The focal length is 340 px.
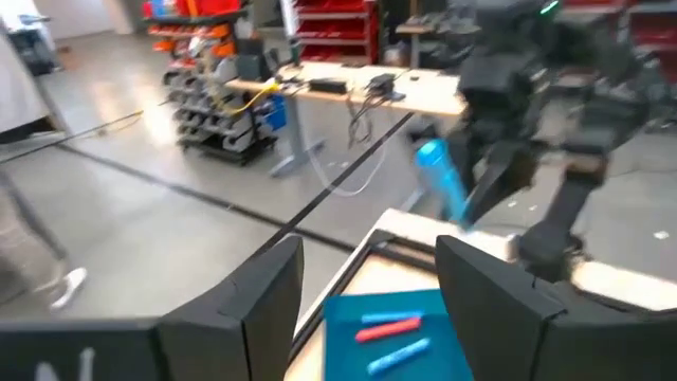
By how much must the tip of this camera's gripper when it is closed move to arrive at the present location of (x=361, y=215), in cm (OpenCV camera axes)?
(13.2, 13.5, 234.4)

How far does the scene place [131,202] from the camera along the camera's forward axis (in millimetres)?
2796

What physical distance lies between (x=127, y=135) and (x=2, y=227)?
106.43 inches

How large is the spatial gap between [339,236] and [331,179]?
0.74m

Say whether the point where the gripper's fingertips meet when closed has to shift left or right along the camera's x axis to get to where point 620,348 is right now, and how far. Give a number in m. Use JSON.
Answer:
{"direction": "right", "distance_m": 0.026}

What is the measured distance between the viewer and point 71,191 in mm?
3032

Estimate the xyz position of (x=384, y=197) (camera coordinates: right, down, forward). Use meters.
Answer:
(0.330, 0.027, 2.628)

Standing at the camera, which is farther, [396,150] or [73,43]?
[73,43]

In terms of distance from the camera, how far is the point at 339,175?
9.687 ft

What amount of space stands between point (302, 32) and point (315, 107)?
5.838ft

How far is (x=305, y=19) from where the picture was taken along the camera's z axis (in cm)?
527.3

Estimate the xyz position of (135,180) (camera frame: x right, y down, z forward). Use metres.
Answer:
(-1.873, -0.122, 3.102)

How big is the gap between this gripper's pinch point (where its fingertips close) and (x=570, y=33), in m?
0.36

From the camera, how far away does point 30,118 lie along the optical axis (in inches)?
150.17

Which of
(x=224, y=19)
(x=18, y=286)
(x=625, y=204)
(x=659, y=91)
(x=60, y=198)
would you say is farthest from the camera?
(x=60, y=198)

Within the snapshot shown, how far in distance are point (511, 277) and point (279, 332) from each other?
53 millimetres

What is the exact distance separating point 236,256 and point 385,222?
1.50 m

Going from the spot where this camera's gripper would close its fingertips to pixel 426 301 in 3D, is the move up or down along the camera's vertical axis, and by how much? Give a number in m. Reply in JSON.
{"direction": "down", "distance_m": 0.192}

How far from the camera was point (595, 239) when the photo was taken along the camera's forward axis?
2.05 metres

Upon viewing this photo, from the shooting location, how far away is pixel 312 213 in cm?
252.0

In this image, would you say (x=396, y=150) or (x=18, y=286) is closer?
(x=18, y=286)

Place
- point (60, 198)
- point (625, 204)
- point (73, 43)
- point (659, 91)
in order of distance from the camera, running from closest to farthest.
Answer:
point (659, 91)
point (625, 204)
point (60, 198)
point (73, 43)

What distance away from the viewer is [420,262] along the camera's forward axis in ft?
2.59

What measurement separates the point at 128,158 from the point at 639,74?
13.193 ft

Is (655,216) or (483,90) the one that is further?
(655,216)

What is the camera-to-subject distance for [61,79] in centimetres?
536.4

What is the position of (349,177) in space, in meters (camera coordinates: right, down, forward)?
(0.070, -0.140, 2.906)
